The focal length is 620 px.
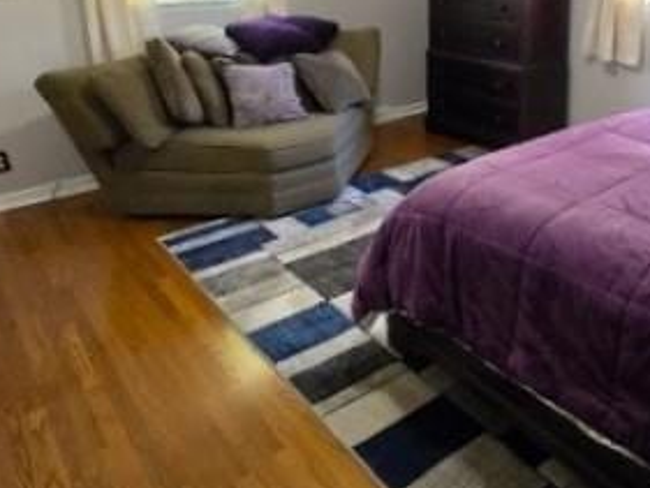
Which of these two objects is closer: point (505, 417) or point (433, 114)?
point (505, 417)

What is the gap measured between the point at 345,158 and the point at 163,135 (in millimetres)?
922

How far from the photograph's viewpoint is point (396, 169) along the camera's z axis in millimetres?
3809

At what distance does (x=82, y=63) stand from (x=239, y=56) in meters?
0.85

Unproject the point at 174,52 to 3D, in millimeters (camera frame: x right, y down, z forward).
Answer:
(-745, -1017, 3425)

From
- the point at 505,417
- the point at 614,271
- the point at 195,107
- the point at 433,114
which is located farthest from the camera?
the point at 433,114

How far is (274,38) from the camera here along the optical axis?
3.59 m

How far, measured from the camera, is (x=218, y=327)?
2.50 m

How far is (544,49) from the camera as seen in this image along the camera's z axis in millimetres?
3616

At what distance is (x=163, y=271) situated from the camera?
2963mm

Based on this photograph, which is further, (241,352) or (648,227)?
(241,352)

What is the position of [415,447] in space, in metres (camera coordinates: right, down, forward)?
(0.27, 0.57, 1.81)

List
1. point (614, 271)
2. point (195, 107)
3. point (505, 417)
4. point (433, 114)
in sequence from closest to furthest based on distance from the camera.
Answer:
point (614, 271) → point (505, 417) → point (195, 107) → point (433, 114)

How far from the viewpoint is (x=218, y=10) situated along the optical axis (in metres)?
4.04

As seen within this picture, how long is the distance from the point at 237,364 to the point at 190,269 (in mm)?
772

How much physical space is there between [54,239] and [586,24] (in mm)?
3159

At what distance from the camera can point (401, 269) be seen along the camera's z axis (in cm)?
191

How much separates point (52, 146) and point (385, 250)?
2.57 meters

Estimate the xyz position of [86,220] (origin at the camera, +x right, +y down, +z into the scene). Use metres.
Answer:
(-1.16, -0.15, 3.59)

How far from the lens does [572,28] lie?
3.64m

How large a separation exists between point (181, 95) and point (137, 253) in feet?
2.66

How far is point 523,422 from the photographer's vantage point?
164 cm
